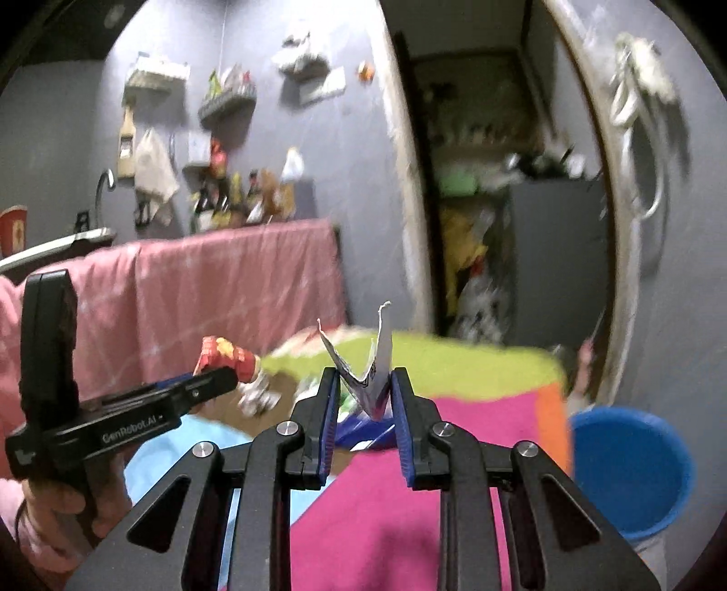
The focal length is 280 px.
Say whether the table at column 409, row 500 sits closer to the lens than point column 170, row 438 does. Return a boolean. true
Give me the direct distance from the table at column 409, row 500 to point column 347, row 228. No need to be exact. 80 centimetres
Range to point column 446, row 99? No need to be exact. 163 centimetres
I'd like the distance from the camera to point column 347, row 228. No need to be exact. 87 centimetres
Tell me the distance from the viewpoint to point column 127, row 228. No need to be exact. 64 centimetres
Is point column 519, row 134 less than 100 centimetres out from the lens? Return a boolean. false
